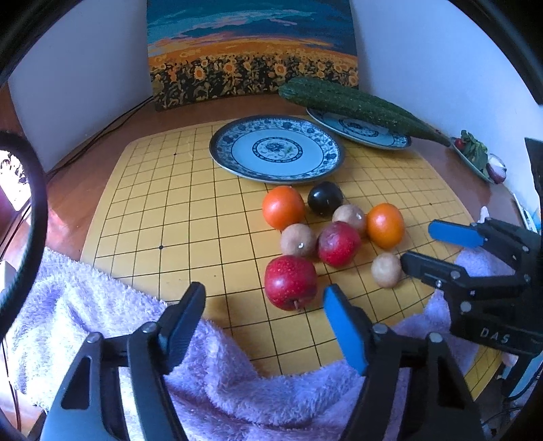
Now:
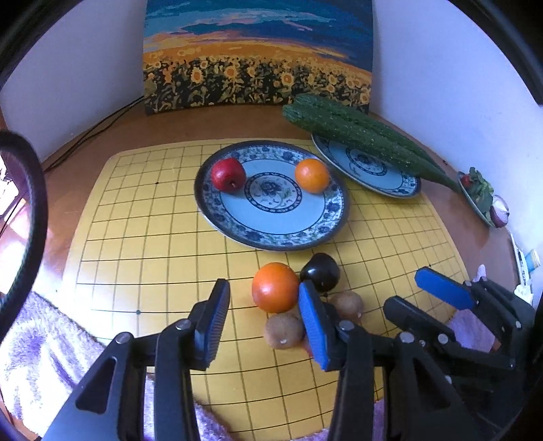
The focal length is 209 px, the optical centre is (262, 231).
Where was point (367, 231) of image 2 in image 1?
[365, 175]
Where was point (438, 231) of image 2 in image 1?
[435, 180]
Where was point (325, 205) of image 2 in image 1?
[324, 156]
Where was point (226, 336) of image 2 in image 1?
[246, 256]
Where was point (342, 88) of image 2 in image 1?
[331, 73]
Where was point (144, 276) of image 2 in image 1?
[167, 218]
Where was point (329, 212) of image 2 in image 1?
[328, 160]
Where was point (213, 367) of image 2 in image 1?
[232, 286]
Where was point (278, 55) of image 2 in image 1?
[269, 49]
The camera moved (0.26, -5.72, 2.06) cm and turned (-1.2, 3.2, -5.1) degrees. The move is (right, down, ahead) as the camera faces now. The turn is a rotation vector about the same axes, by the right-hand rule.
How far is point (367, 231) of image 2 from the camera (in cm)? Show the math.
Same point in image 1: (365, 175)
Lens distortion: too large to triangulate
Depth ≈ 19.2 cm
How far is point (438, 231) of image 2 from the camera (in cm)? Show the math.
Same point in image 1: (435, 180)
Lens distortion: too large to triangulate
Depth ≈ 20.9 cm
